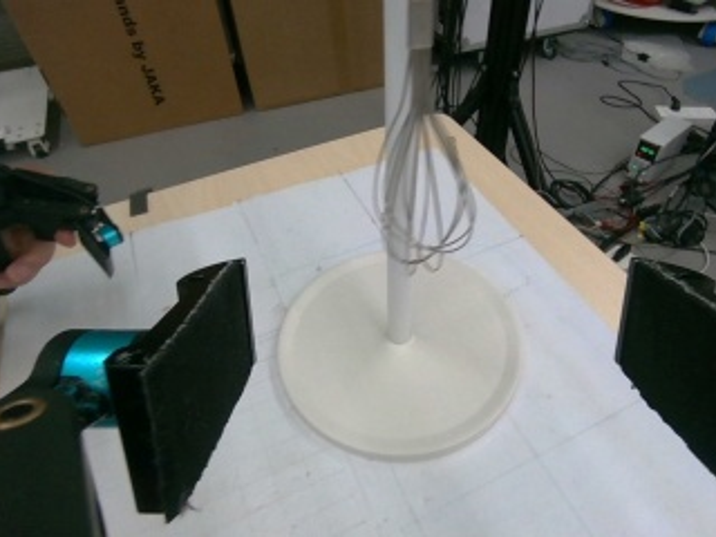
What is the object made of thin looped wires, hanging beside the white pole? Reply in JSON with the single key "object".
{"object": "whisk"}
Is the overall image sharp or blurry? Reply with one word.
Blurry
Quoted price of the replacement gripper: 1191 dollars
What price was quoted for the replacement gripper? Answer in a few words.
1191 dollars
what is distance of the surface at (672, 513) to the camera
I need it in centimetres. A rough figure will do. Tell me briefly.
Around 31 cm.
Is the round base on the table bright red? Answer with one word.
No
Depth to the surface at (614, 59), please. I need it in centimetres. A rough figure will do. Tell me briefly.
Roughly 218 cm from the viewpoint.
Does the gap between the lens and the white stand at pixel (397, 359) exceed 20 cm?
Yes.
